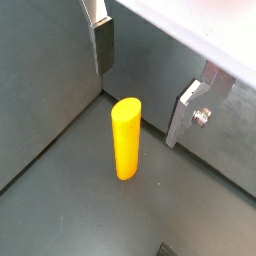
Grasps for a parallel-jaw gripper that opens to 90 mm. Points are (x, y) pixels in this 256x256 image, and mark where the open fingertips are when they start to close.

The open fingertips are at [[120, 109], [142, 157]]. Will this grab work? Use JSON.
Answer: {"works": true}

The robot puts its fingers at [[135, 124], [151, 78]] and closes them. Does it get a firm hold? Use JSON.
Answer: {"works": false, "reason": "finger_hits_object"}

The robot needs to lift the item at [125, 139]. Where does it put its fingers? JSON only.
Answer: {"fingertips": [[103, 133], [148, 144]]}

